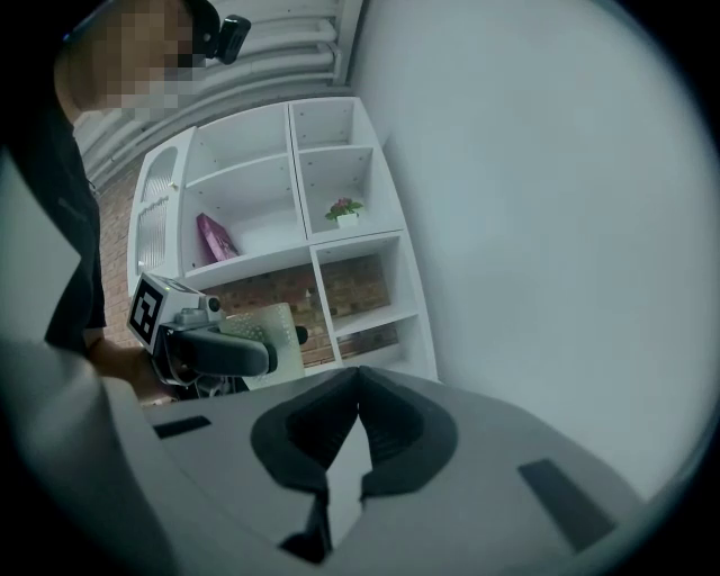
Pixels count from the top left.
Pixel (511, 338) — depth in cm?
Its depth is about 36.9 centimetres.
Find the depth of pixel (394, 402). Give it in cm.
I'd estimate 7.2 centimetres.
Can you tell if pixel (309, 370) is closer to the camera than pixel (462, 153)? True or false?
false
